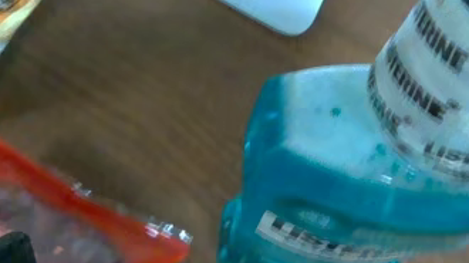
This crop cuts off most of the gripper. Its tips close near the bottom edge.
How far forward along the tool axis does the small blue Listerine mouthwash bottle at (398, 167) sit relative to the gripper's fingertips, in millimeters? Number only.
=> 10
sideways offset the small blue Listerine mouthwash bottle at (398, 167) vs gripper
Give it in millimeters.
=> 30 to the right
